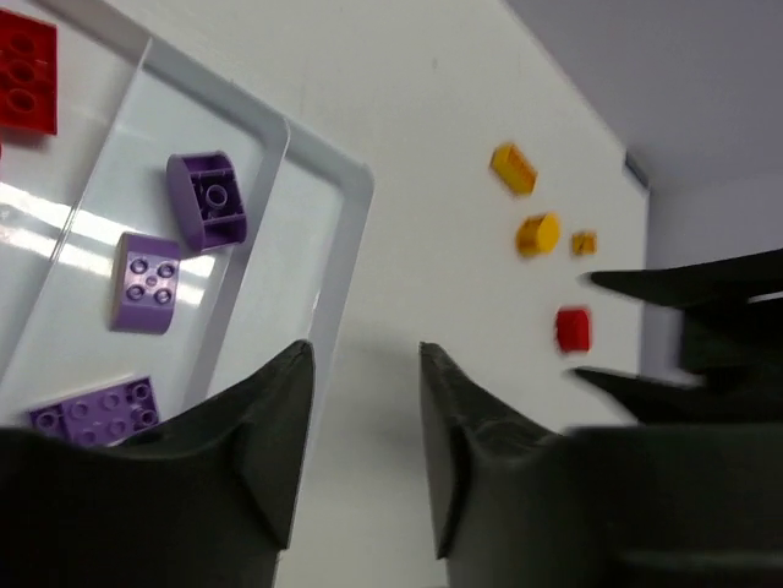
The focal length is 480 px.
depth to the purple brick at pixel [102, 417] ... 276 millimeters
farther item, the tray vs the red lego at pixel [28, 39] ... The tray
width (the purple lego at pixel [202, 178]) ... 46 millimeters
